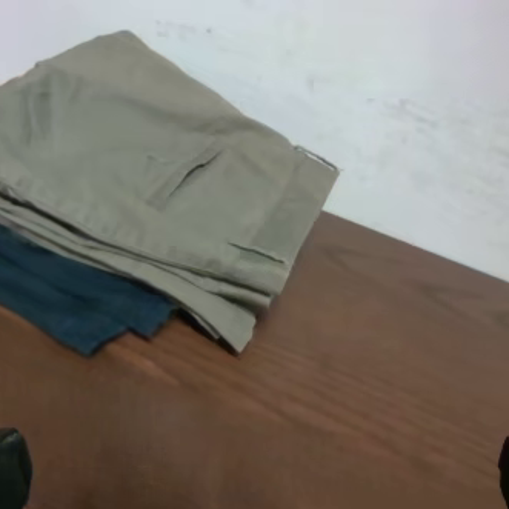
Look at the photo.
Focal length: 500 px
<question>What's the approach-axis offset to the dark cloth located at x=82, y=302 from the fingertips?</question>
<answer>About 20.7 centimeters.</answer>
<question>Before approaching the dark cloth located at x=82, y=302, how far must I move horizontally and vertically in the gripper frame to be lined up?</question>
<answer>11.8 centimeters to the left, then 8.1 centimeters down.</answer>
